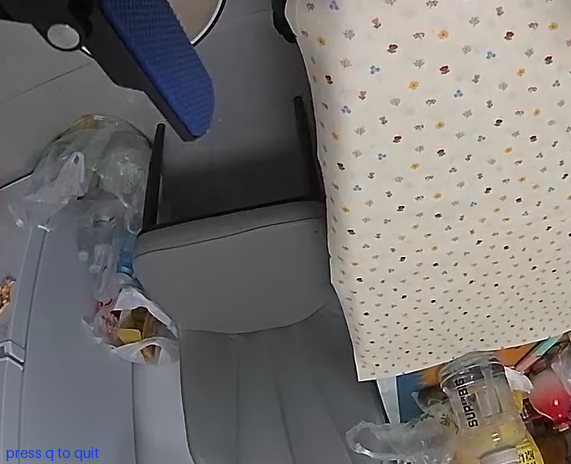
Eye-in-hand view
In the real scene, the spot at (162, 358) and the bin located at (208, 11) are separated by 1.048m, point to point.
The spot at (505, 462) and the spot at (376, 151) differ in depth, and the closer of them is the spot at (376, 151).
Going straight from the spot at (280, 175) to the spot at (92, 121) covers 0.573m.
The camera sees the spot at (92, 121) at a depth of 1.173m.
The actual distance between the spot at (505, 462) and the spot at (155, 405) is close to 1.044m.
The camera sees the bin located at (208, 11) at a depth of 0.633m.
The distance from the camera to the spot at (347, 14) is 0.301m.
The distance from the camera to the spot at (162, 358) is 1.388m.
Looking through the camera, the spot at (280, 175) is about 1.421m away.
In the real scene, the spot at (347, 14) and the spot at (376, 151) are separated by 0.132m, point to point.
